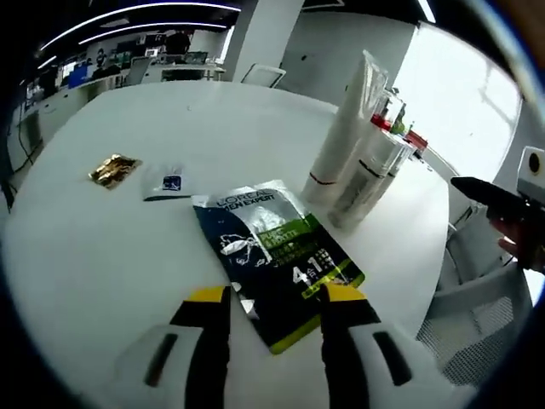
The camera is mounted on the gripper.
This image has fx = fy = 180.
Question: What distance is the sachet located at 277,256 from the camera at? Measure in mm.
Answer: The camera is 152mm from the sachet located at 277,256.

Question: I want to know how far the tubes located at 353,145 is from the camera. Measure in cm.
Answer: Roughly 17cm.

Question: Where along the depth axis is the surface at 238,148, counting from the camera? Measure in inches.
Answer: Its depth is about 11in.

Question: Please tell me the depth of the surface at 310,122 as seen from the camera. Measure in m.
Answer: Maybe 0.53m.

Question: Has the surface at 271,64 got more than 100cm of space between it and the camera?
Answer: yes

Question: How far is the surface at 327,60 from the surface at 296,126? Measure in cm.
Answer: 288cm

